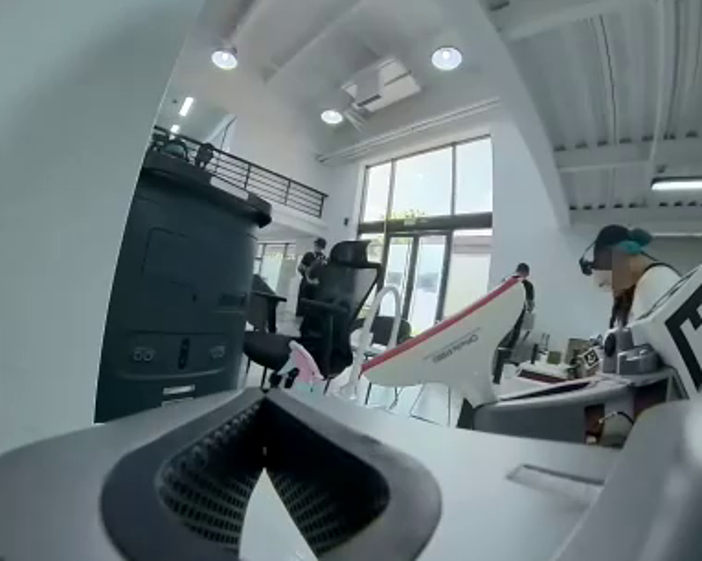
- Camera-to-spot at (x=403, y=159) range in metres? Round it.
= 6.3
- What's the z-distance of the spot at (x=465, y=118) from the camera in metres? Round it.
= 4.9
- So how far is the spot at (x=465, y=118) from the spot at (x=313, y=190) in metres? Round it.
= 3.9
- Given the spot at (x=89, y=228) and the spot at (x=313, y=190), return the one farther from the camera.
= spot at (x=313, y=190)
